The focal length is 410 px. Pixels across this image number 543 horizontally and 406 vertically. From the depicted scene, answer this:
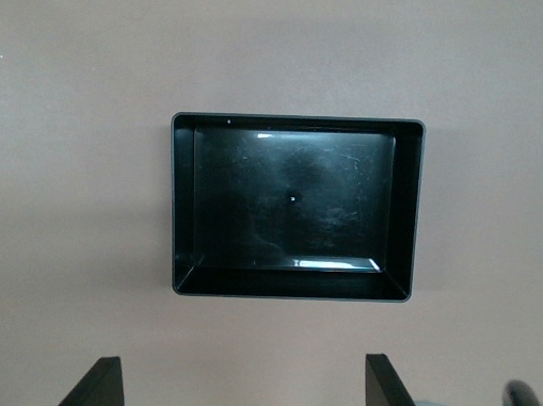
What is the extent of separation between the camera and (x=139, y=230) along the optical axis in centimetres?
64.5

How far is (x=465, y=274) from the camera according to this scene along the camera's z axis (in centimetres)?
64.0

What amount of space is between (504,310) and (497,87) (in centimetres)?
34.4

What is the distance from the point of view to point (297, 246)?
2.100 feet

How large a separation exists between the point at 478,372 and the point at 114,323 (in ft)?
1.963

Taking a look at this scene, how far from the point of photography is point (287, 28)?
0.599m

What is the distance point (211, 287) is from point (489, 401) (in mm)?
498

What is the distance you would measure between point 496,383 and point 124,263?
63.4cm

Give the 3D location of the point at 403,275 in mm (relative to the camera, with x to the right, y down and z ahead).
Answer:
(184, 101, 572)

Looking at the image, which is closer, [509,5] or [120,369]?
[120,369]

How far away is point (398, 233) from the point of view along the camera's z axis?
0.595 metres

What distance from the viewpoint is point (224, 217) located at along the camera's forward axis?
2.089 feet

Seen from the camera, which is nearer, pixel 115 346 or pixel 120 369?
pixel 120 369

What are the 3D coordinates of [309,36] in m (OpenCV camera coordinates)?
(0.055, -0.240, 0.600)

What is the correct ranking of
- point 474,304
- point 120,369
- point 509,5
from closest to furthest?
point 120,369 < point 509,5 < point 474,304

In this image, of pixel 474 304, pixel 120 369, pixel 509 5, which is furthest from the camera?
pixel 474 304

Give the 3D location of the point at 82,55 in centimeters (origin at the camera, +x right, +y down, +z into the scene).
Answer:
(-28.0, -21.8, 61.2)

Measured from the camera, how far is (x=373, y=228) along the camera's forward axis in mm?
633

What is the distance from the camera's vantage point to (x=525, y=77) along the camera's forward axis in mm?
598

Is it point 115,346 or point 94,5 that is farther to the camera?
point 115,346

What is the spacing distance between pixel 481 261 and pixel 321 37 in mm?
419

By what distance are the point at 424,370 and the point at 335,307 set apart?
182 millimetres

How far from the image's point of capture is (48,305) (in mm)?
665
